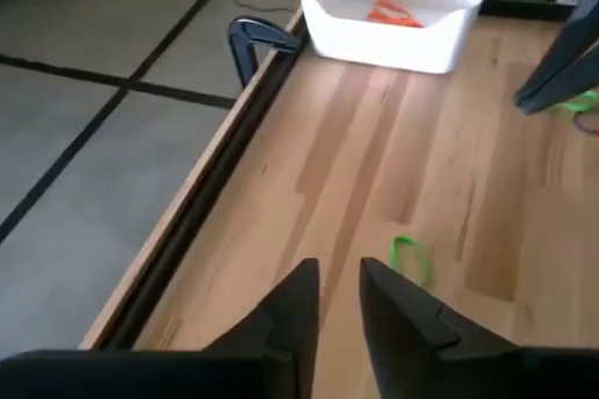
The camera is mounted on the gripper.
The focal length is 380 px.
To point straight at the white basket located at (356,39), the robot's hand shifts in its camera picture up.
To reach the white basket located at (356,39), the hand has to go right.
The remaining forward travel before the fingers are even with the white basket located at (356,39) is fourteen inches.
